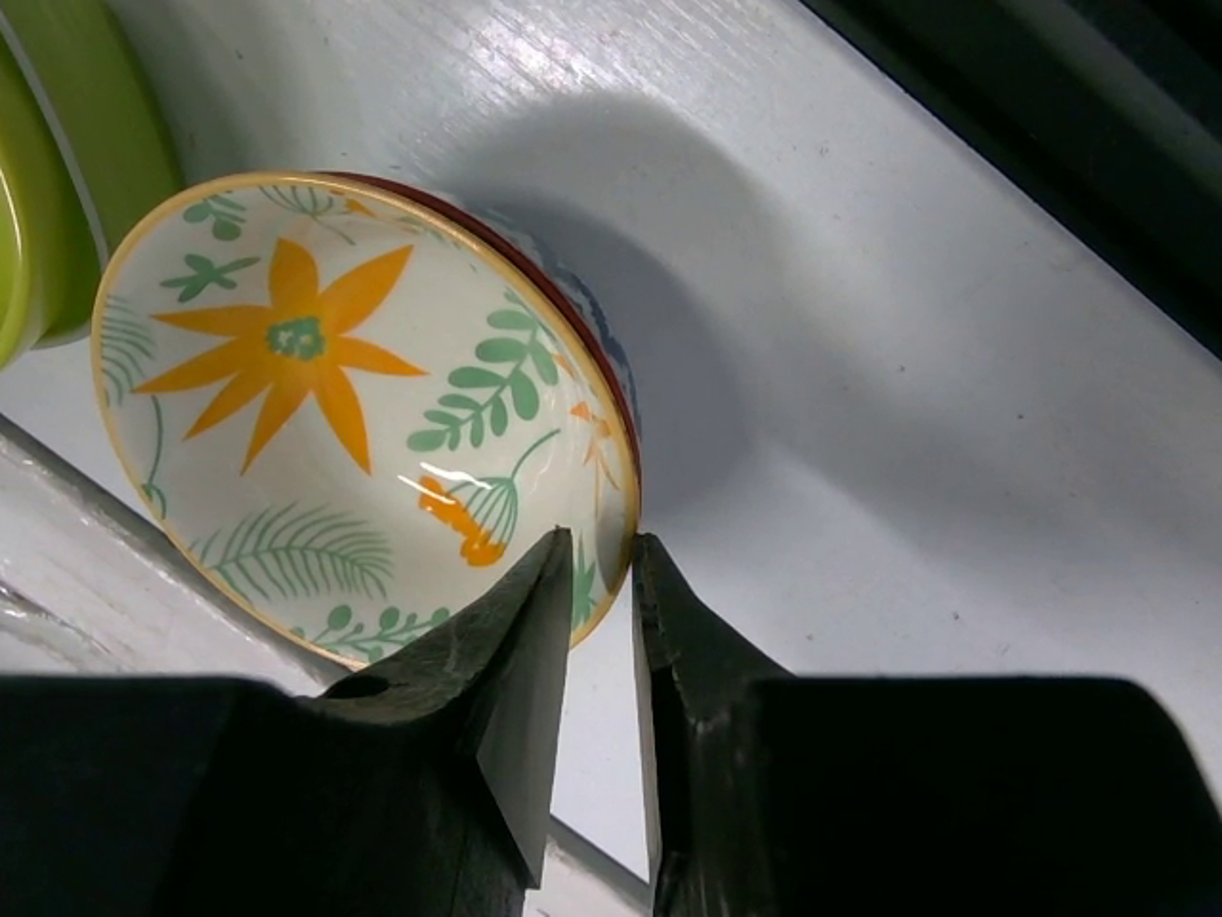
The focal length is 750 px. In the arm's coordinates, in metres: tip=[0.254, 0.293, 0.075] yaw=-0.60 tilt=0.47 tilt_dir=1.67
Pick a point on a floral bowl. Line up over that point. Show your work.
Floral bowl: at (354, 411)
Spot straight below the gripper: (607, 535)
Offset right in the picture ≈ -0.077 m
Offset up in the picture ≈ 0.006 m
Picture right, in the arm's axes = (cos(yaw), sin(yaw)) = (cos(-0.60), sin(-0.60)) = (0.825, -0.565)
Picture up, in the arm's axes = (-sin(yaw), cos(yaw)) = (0.565, 0.825)
Move = offset right × picture right + offset up × picture up = -0.077 × (0.825, -0.565) + 0.006 × (0.565, 0.825) = (-0.060, 0.048) m
New position = tip + move = (0.254, 0.293) + (-0.060, 0.048) = (0.194, 0.341) m
Distance to move = √((-0.060)² + 0.048²) = 0.077 m
Lined up to begin with (within 0.02 m)? 0.077 ≥ 0.02, so no
